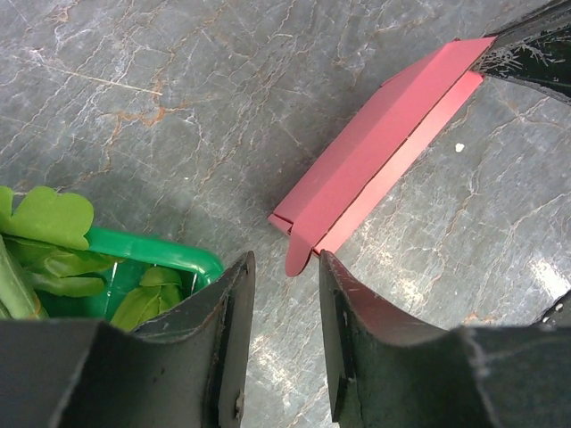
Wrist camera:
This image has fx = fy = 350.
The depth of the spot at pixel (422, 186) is 0.257 m.
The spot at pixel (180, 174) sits 0.233 m from the camera.
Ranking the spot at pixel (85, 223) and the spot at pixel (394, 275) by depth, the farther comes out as the spot at pixel (394, 275).
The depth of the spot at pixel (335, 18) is 0.243 m.
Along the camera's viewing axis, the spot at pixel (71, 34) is 0.220 m out.
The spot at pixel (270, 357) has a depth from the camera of 0.247 m.
